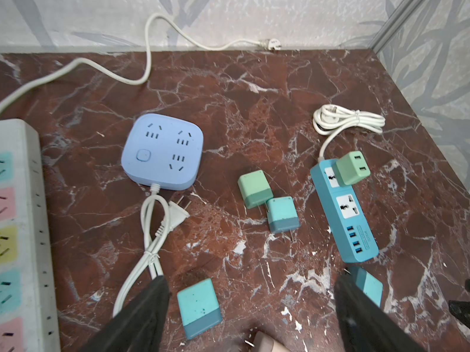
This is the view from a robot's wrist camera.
In standard image coordinates, is the x value of the teal plug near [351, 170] less than half the image width?
(A) no
(B) yes
(A) no
Looking from the bottom of the picture upward, is the teal plug seen later than the teal power strip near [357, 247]?
(A) no
(B) yes
(B) yes
After rotating the image 180 degrees, would the teal power strip be shown higher than the teal plug?
(A) no
(B) yes
(B) yes
